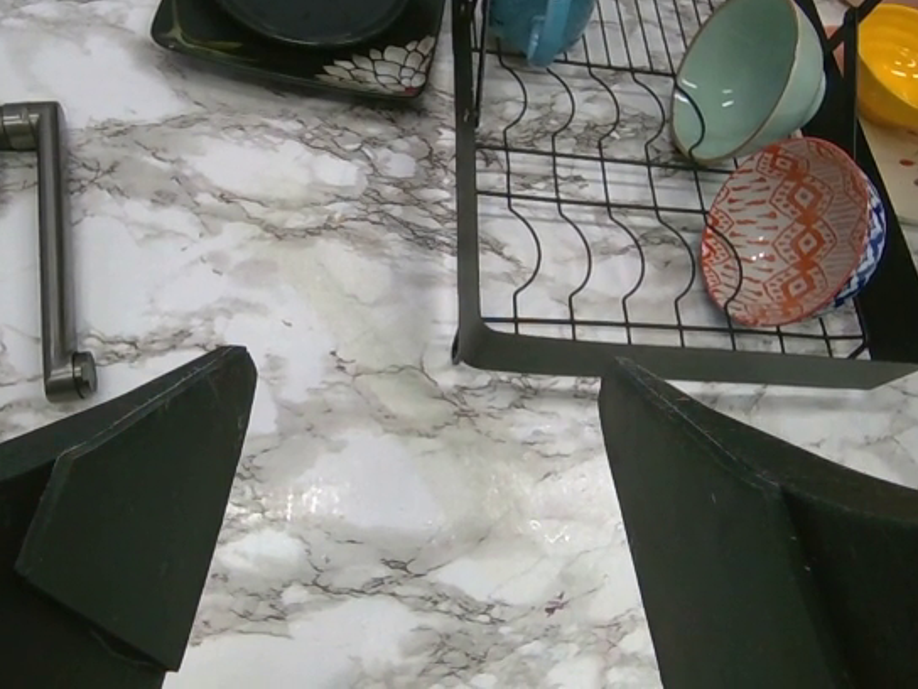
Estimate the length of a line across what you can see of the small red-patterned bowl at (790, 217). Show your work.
Real size: about 11.4 cm
Edges: (786, 141), (786, 323)
Size in the image = 323 - 141 = 182 px
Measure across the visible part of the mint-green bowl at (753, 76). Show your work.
Real size: about 11.8 cm
Edges: (671, 133), (812, 27)
Size in the image = sqrt((812 - 671)^2 + (133 - 27)^2) = 176 px
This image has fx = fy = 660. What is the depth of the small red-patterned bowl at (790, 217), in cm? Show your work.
Depth = focal length * real size / size in the image = 660 * 11.4 / 182 = 41.3 cm
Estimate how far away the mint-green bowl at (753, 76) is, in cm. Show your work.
Depth = focal length * real size / size in the image = 660 * 11.8 / 176 = 44.3 cm
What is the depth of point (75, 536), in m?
0.087
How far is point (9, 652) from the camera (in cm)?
7.5
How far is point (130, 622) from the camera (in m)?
0.102
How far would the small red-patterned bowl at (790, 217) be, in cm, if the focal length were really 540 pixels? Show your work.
Depth = focal length * real size / size in the image = 540 * 11.4 / 182 = 33.8 cm
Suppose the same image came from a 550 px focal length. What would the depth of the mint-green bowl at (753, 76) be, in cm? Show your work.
Depth = focal length * real size / size in the image = 550 * 11.8 / 176 = 36.9 cm
